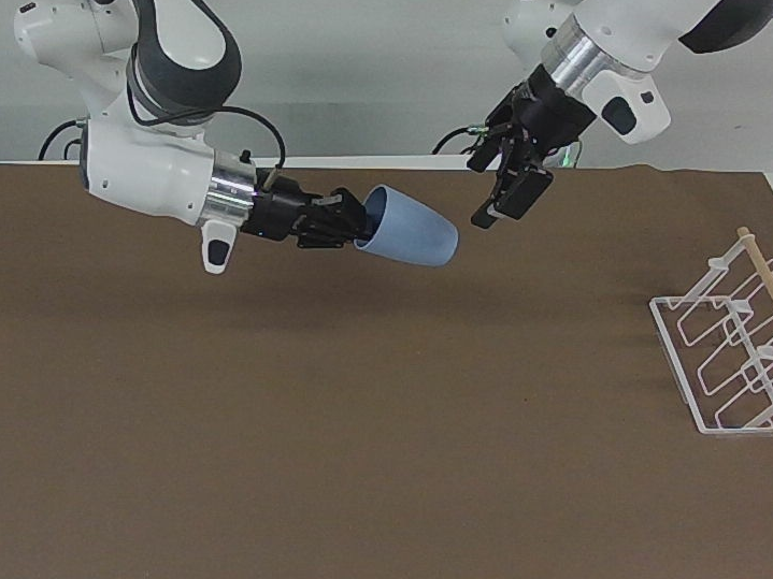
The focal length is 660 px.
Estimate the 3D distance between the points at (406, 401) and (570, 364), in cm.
25.7
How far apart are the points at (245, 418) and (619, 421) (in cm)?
53.5
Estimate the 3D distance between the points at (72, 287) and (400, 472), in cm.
59.6
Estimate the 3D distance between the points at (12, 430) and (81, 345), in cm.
15.5
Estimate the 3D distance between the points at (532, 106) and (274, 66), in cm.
128.5
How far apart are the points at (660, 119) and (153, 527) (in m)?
0.740
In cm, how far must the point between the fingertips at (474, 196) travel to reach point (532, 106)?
13.9
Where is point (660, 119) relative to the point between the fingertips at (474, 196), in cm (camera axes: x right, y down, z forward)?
12.8, -4.3, -15.8
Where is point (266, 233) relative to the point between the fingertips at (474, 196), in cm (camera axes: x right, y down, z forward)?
-23.3, 4.2, 0.1
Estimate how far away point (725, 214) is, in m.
1.192
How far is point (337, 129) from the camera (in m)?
1.968
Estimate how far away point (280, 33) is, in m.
1.706
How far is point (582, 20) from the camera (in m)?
0.568
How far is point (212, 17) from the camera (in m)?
0.637
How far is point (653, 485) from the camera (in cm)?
89.3
